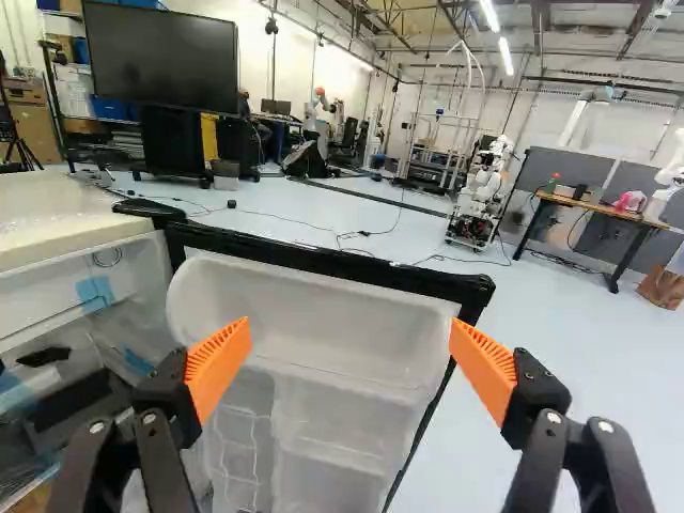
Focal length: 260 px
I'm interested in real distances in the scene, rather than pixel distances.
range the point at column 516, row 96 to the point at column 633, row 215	581.4 cm
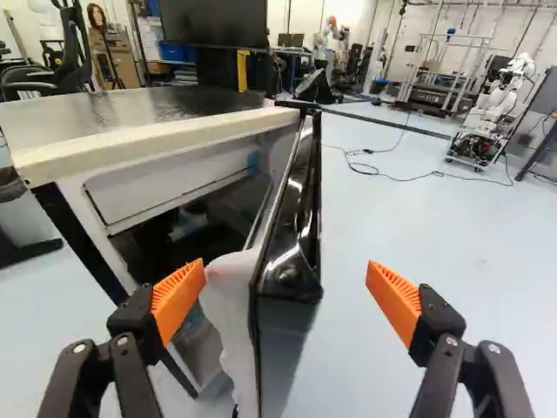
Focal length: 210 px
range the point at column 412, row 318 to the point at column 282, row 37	788.8 cm
